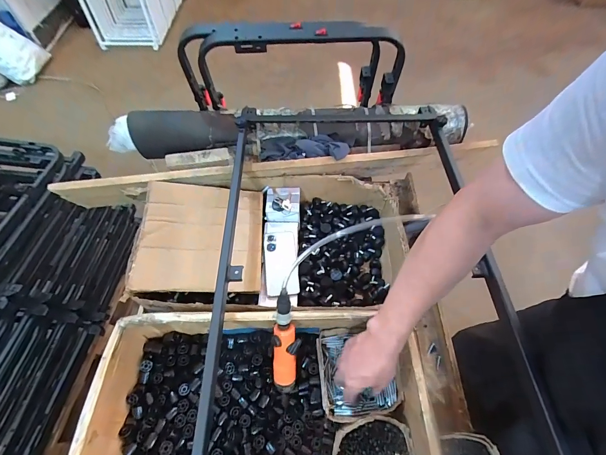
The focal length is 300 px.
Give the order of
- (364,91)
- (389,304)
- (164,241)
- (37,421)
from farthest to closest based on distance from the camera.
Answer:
(37,421)
(364,91)
(164,241)
(389,304)

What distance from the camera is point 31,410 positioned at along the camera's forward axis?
97.0cm

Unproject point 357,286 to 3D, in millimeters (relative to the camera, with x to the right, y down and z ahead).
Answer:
(131, 141, 717)

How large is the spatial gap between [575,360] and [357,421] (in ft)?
1.097

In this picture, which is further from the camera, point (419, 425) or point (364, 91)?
point (364, 91)

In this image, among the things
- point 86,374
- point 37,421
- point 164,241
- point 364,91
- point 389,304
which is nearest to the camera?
point 389,304

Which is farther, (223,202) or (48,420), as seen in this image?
(48,420)

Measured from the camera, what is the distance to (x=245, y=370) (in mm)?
585

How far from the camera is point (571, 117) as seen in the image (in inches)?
10.48

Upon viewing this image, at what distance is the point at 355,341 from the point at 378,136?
0.514 meters

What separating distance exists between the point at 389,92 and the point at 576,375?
0.670 metres

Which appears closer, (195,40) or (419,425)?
(419,425)

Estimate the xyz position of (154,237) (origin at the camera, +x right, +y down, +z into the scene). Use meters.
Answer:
(-0.322, 0.023, 0.650)

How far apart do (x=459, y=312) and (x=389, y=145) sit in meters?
0.503

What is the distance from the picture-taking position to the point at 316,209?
0.794 meters

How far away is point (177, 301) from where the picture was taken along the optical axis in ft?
2.020

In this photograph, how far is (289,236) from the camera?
71.0 cm

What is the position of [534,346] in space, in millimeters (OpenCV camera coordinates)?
(394, 203, 510)

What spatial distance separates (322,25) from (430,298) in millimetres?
570

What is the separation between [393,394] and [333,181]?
0.474m

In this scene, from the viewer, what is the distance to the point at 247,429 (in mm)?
552

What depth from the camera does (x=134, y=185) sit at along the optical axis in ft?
2.329

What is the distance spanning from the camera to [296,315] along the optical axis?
1.721 feet
